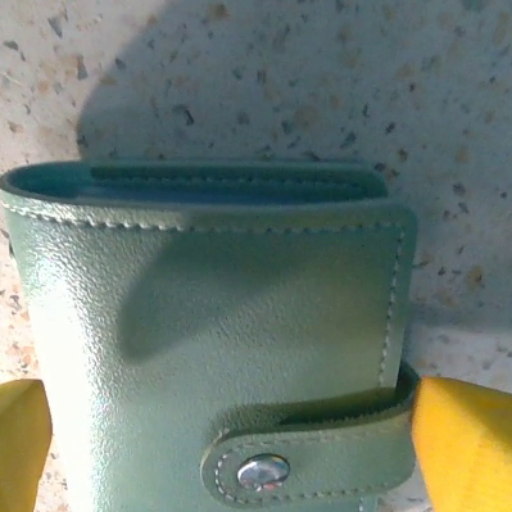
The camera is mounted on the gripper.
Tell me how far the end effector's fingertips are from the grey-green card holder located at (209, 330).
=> That's about 1.7 cm.
